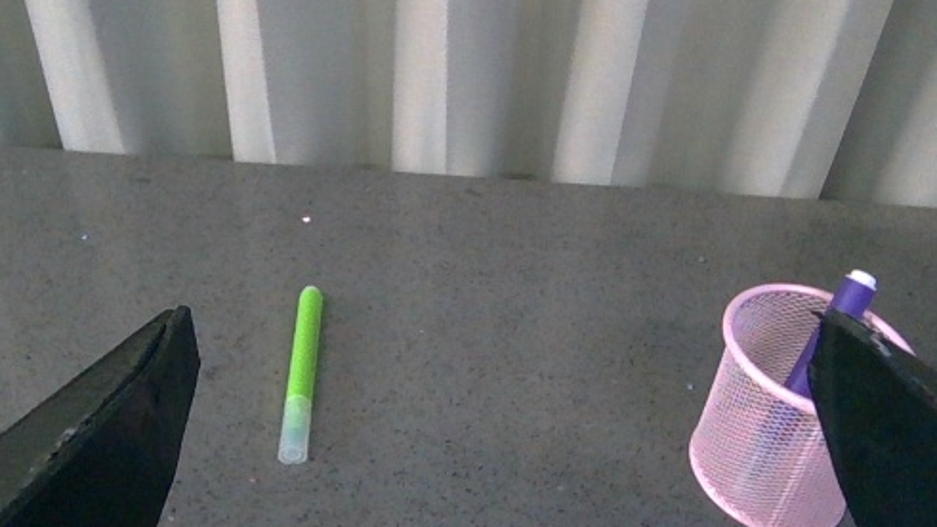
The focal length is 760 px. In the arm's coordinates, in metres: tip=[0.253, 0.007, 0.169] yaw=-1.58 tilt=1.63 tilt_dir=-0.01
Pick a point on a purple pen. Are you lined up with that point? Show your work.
Purple pen: at (857, 289)
Where the gripper would land if it went straight down: below the picture
Offset right in the picture: about 0.210 m
Offset up in the picture: about 0.231 m
Picture right, in the arm's axes = (cos(yaw), sin(yaw)) = (cos(-1.58), sin(-1.58)) = (-0.009, -1.000)
Picture up, in the arm's axes = (-sin(yaw), cos(yaw)) = (1.000, -0.009)
Move = offset right * picture right + offset up * picture up = 0.210 * (-0.009, -1.000) + 0.231 * (1.000, -0.009) = (0.229, -0.212) m
Goal = tip + move = (0.253, 0.007) + (0.229, -0.212) = (0.482, -0.205) m
Distance to move = sqrt(0.229^2 + (-0.212)^2) = 0.312 m
Lined up (within 0.02 m)? 0.312 >= 0.02, so no
